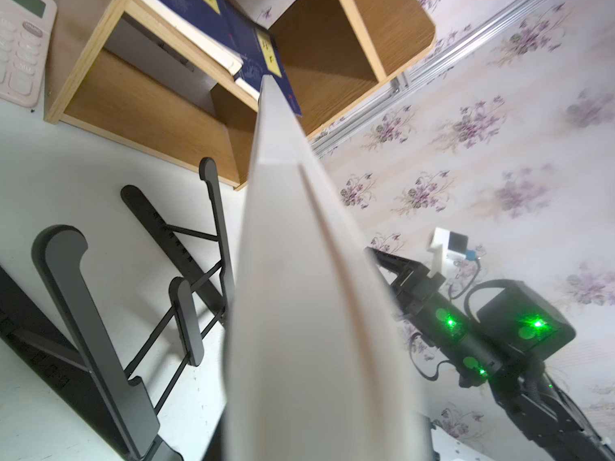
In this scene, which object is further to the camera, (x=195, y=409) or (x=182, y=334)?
(x=195, y=409)

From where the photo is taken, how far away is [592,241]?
0.689 m

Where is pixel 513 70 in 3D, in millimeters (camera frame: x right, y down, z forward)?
(543, -403, 800)

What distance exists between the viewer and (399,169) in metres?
0.904

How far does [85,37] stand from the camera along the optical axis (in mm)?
236

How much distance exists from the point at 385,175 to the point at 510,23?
477 mm

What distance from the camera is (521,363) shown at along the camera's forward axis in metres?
0.355

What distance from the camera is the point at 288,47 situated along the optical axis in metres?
0.511

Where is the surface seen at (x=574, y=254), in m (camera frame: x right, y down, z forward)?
(0.601, 0.051, 0.701)

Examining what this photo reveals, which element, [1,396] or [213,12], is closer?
[1,396]

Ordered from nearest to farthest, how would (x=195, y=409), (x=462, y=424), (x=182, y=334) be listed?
(x=462, y=424)
(x=182, y=334)
(x=195, y=409)

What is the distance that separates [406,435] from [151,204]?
0.377m

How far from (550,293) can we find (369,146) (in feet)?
1.944

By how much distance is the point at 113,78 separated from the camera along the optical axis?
1.184ft

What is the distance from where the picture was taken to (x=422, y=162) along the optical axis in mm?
876

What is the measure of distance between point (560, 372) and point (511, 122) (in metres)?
0.573

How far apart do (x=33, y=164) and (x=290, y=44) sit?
447mm

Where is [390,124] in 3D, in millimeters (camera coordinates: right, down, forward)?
(264, -325, 934)

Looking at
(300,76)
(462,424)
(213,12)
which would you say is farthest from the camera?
(300,76)

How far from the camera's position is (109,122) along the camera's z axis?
1.083ft

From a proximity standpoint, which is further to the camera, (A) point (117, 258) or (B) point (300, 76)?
(B) point (300, 76)

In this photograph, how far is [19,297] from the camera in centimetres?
20.5

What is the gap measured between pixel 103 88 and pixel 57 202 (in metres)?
0.174
